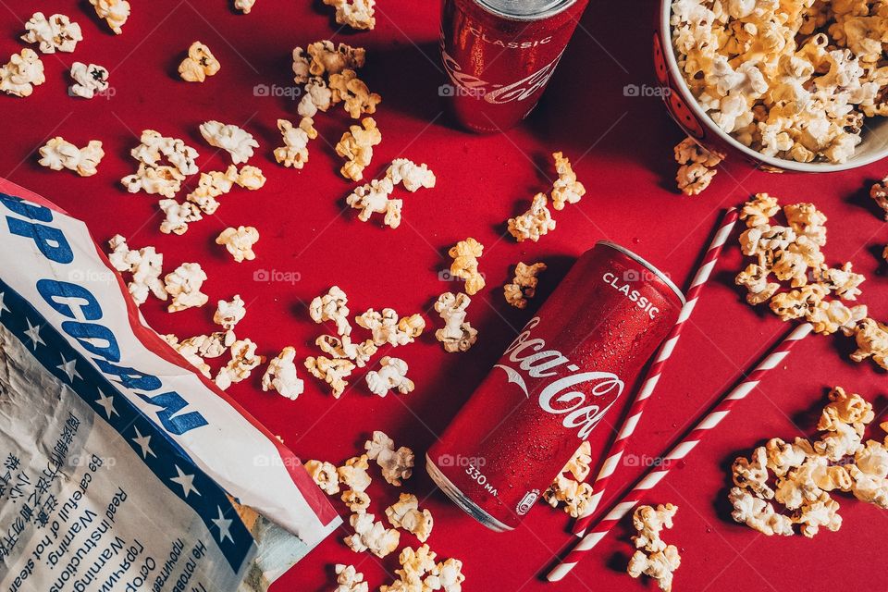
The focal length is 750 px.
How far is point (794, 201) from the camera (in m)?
0.41
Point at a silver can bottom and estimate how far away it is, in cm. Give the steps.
Location: (462, 499)
Endpoints: (425, 466), (501, 532)
Size in pixels = sqrt((501 - 425)^2 + (532 - 466)^2) = 101 px
Actual size ≈ 4.7 cm
Depth = focal length * actual size / size in pixels = 750 * 4.7 / 101 = 34.9 cm
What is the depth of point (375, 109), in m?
0.40
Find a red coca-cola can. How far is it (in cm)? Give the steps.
Location: (553, 384)
Endpoints: (462, 506), (650, 265)
Size in pixels = sqrt((650 - 462)^2 + (506 - 265)^2) = 306 px
Actual size ≈ 14.3 cm
Depth = focal length * actual size / size in pixels = 750 * 14.3 / 306 = 35.0 cm
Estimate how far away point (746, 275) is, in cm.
39.4
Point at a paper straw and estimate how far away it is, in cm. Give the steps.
Location: (657, 371)
Endpoints: (576, 535), (734, 210)
Size in pixels = sqrt((734 - 576)^2 + (535 - 210)^2) = 361 px
Actual size ≈ 18.8 cm
Depth = focal length * actual size / size in pixels = 750 * 18.8 / 361 = 39.1 cm
